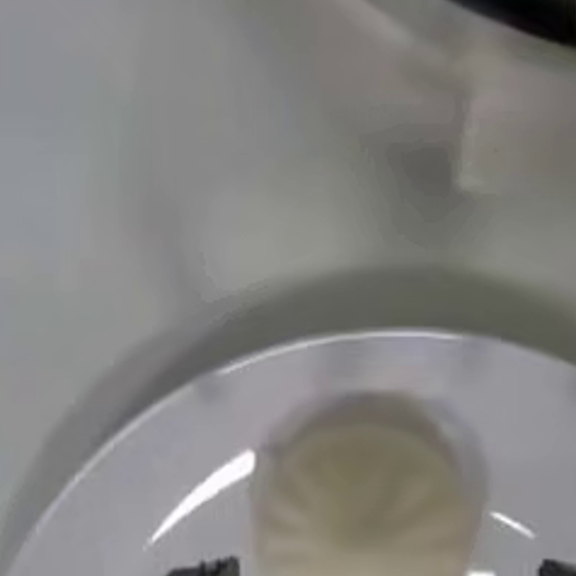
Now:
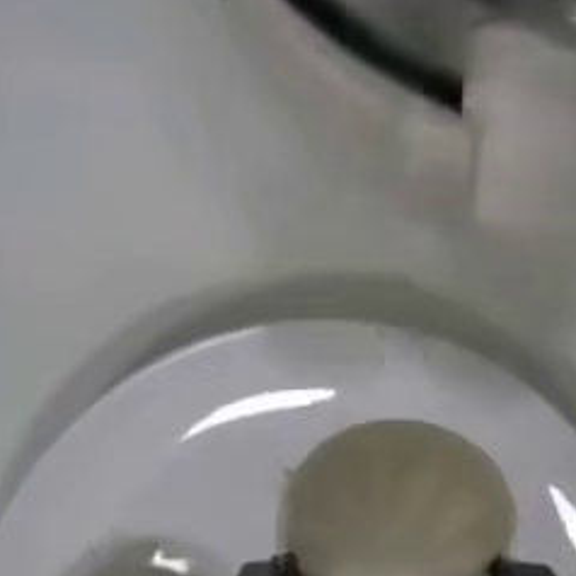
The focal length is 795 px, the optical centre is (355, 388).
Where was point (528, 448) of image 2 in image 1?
out of view
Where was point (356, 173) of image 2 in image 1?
[394, 146]
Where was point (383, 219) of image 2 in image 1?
[430, 199]
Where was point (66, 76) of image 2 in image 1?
[38, 57]
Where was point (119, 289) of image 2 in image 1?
[120, 308]
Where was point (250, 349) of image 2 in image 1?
[282, 371]
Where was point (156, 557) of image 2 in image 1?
out of view
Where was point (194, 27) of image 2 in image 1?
out of view
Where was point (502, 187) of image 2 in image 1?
out of view
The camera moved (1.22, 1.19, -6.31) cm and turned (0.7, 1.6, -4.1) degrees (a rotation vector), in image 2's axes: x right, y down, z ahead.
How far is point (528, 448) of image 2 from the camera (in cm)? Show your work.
In image 1: out of view, so can't triangulate
Estimated depth ~ 35.6 cm
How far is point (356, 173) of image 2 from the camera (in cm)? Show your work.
In image 1: (394, 146)
Lens distortion: small
Corrected for the turn = (394, 146) rotated by (-0.7, -1.6, 4.1) degrees = (388, 159)
Parallax in x = 388 - 356 = 32 px
Pixels from centre = 388 - 355 = 33 px
Depth = (focal length * move right - pixels from centre * move ahead) / parallax = (795 * 1.22 - 33 * (-6.31)) / 32 = (969.9 - (-208.23)) / 32 = 1178.13 / 32 = 36.8 cm
